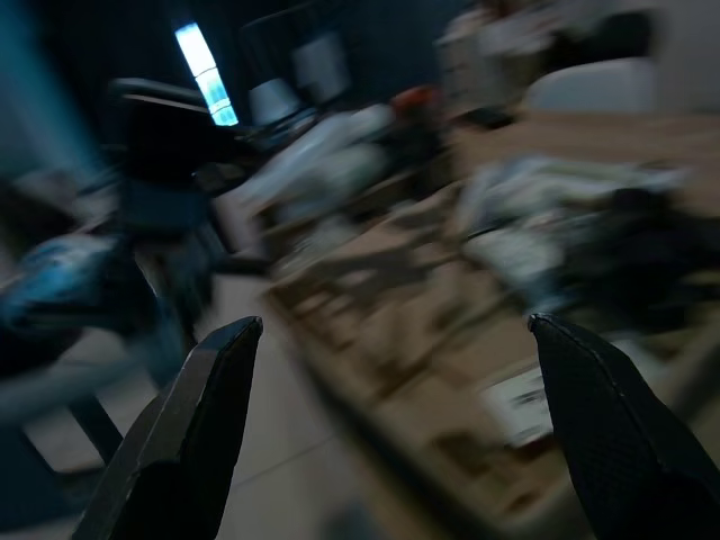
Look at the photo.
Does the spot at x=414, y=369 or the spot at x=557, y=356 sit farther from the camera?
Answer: spot at x=414, y=369
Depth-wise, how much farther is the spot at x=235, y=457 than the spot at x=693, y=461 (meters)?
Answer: 0.02
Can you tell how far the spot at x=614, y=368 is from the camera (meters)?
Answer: 0.08
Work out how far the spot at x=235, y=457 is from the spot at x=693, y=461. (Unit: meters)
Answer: 0.07
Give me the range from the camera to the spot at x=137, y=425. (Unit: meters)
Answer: 0.07
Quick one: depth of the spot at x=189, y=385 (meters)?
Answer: 0.08
